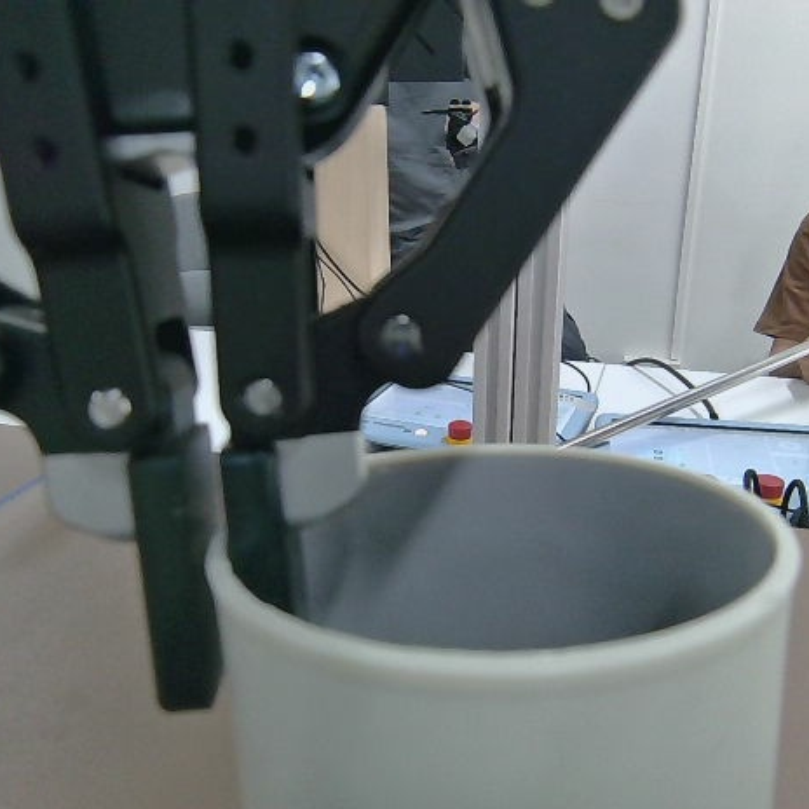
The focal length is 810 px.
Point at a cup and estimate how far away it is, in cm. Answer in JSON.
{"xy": [468, 628], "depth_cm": 17.3}
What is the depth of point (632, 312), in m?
2.488
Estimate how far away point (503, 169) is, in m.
0.102
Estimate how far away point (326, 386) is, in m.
0.115
